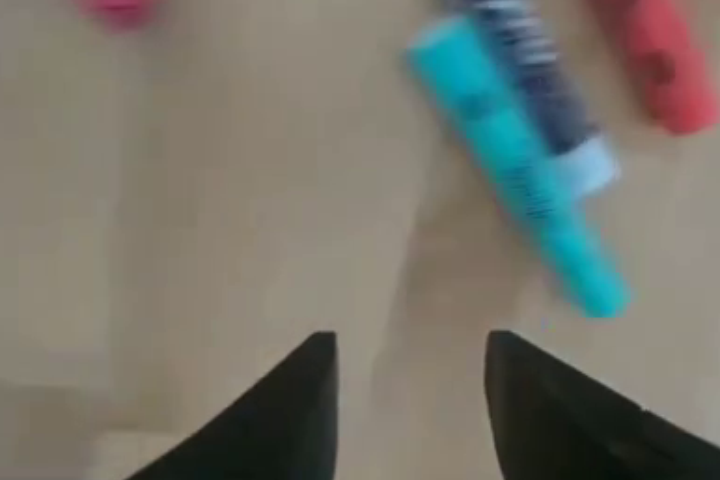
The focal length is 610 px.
Lateral offset direction of the teal marker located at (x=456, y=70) relative to the TCP: left or right?
=> From the hand's current position, the teal marker is to the right.
how far do I still have to push forward to be even with the teal marker
=> In the pointing direction, the distance still to close between the jaws and the teal marker is 3.3 inches.
Teleop question: on the wrist feed, do I drive up or down to aim at the teal marker?
=> In the camera picture, the vertical way to aim at the teal marker is up.
